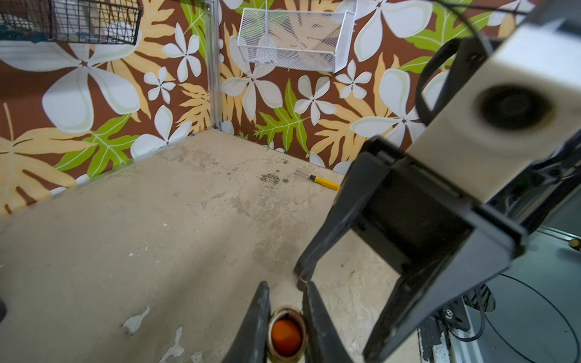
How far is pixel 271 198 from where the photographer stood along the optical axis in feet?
1.701

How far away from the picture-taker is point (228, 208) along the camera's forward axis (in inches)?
18.40

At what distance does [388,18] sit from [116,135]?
739 mm

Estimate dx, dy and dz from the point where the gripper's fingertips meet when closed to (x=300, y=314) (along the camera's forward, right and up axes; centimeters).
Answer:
(-1.7, 0.4, 0.2)

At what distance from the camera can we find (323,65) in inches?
19.20

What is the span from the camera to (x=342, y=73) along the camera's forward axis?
1.945 ft

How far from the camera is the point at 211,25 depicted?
0.674 m

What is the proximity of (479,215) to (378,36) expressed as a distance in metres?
0.552

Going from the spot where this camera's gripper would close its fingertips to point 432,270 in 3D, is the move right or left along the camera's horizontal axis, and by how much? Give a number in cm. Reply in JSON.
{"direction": "right", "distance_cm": 7.4}

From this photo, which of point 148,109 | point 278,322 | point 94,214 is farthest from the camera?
point 148,109

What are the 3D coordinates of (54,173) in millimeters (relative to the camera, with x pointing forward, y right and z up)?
(437, -504, 10)

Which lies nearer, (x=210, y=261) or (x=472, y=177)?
(x=472, y=177)

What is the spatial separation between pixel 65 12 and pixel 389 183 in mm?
576

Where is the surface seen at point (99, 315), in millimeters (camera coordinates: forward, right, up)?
(274, -256, -173)

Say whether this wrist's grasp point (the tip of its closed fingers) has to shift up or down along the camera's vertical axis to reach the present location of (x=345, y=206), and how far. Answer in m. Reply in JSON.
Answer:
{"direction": "up", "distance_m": 0.036}

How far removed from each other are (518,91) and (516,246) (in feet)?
0.282

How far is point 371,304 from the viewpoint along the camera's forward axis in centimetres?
34.4

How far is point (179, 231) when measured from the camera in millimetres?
398

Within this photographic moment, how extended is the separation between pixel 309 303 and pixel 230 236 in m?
0.358

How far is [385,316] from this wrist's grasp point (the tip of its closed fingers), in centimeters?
5.3

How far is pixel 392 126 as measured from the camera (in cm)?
60.2

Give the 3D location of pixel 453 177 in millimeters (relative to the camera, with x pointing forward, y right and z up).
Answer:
(123, 100, 1)

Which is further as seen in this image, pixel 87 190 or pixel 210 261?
pixel 87 190

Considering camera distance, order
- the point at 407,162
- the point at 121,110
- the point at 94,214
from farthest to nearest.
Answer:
the point at 121,110
the point at 94,214
the point at 407,162

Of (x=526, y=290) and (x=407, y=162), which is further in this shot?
(x=526, y=290)

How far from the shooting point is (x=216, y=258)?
366 millimetres

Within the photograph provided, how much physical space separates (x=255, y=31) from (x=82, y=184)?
581mm
